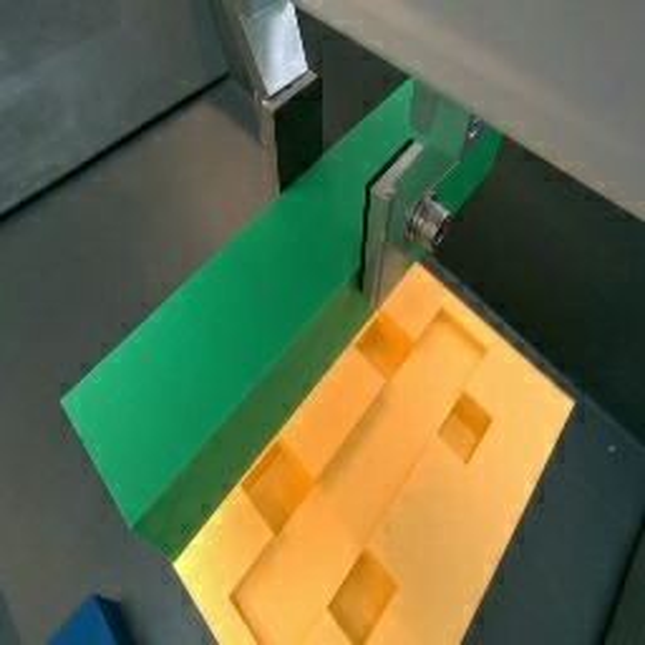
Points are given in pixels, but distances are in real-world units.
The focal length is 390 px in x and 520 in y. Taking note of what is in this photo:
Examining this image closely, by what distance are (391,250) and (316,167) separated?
0.046m

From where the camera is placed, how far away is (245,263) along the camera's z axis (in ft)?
0.424

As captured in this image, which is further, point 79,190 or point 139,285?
point 79,190

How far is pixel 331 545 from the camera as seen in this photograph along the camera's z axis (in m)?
0.227

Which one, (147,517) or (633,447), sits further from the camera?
(633,447)

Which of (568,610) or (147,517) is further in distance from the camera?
(568,610)

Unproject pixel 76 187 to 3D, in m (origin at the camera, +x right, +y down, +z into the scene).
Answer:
(-0.249, -0.105, 0.406)

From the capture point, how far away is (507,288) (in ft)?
1.096

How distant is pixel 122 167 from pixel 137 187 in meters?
0.032

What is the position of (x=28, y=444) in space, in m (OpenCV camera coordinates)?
(-0.212, 0.068, 0.289)

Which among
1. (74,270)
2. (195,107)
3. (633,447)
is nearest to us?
(633,447)

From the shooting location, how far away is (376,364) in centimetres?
29.6

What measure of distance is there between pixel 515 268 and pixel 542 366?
2.76 inches

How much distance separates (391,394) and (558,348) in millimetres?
160

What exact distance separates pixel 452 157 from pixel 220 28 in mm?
468

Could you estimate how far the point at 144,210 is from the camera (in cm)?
39.5

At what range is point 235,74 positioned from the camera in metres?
0.487

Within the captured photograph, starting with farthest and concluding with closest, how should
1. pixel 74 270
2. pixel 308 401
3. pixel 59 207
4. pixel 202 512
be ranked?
pixel 59 207
pixel 74 270
pixel 308 401
pixel 202 512

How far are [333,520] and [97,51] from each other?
435 mm

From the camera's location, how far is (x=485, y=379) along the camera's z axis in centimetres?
26.6

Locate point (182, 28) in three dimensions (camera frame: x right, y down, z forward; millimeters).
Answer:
(-158, -263, 465)

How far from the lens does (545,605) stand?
25.7cm

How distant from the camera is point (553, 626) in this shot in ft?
0.827
